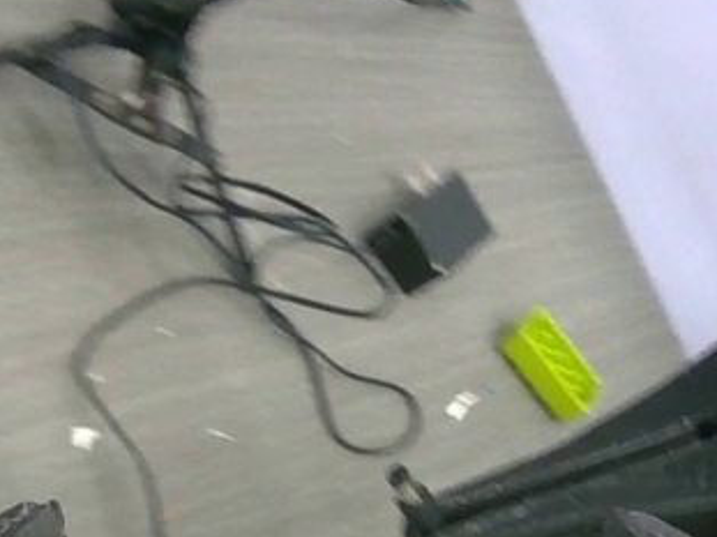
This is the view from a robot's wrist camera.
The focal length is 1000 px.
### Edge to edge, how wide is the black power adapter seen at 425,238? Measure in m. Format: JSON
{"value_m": 0.043}

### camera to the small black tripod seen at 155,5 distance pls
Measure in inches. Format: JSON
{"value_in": 15.6}

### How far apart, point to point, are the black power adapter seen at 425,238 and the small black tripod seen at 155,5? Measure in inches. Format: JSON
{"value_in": 7.7}

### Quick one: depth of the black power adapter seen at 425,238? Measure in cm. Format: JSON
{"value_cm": 53.5}

